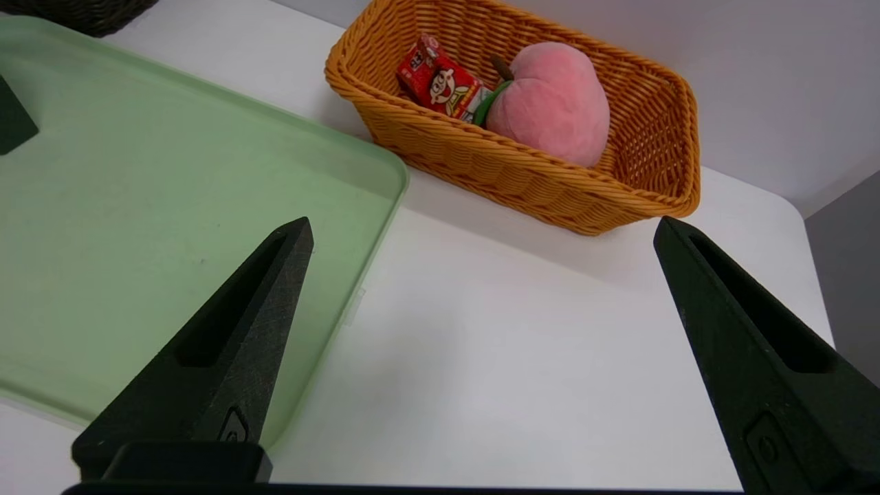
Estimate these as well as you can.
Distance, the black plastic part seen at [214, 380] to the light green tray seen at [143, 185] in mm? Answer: 329 millimeters
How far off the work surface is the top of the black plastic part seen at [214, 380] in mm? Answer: 220 millimeters
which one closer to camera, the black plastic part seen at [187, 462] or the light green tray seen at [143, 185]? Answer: the black plastic part
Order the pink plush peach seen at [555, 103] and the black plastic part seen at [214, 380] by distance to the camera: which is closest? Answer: the black plastic part
